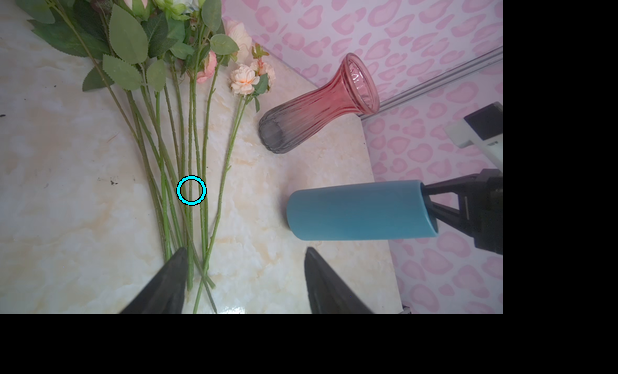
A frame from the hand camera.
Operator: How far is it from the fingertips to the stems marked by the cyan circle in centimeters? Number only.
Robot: 20.7
